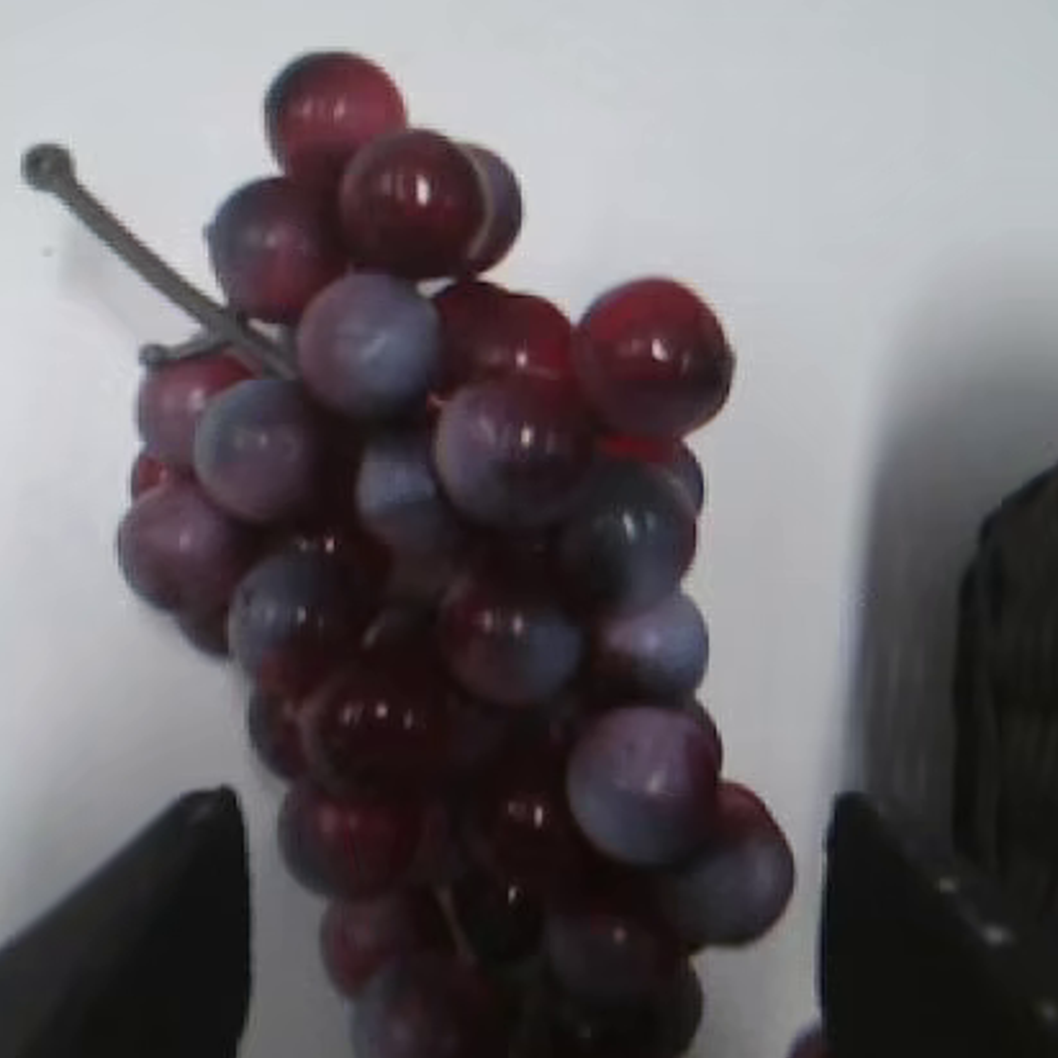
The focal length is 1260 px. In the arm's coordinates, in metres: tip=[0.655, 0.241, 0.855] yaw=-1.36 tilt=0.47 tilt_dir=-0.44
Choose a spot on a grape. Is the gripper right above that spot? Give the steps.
Grape: pixel (455, 663)
Where the gripper would land: (439, 809)
Offset right in the image ≈ 0.000 m
Offset up in the image ≈ 0.019 m
Image right, in the arm's axes = (cos(yaw), sin(yaw)) = (cos(-1.36), sin(-1.36)) = (0.209, -0.978)
Image up, in the arm's axes = (-sin(yaw), cos(yaw)) = (0.978, 0.209)
Move = offset right * image right + offset up * image up = 0.000 * (0.209, -0.978) + 0.019 * (0.978, 0.209) = (0.019, 0.004) m
Target = tip + move = (0.655, 0.241) + (0.019, 0.004) = (0.674, 0.245) m
Length of the move = sqrt(0.019^2 + 0.004^2) = 0.019 m
Lined up (within 0.02 m)? 0.019 < 0.02, so yes
